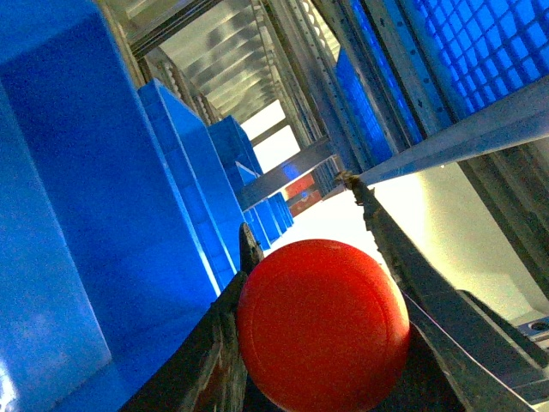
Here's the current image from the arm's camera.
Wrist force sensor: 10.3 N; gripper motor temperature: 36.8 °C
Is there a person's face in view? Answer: No, there isn't.
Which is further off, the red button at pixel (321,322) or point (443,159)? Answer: point (443,159)
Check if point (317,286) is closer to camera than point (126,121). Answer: yep
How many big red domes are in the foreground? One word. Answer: One
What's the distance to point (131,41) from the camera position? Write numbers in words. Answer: forty-four inches
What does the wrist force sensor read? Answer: The wrist force sensor reads 10.3 N.
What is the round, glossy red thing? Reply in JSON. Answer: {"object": "red button"}
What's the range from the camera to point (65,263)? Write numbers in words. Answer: eighteen inches
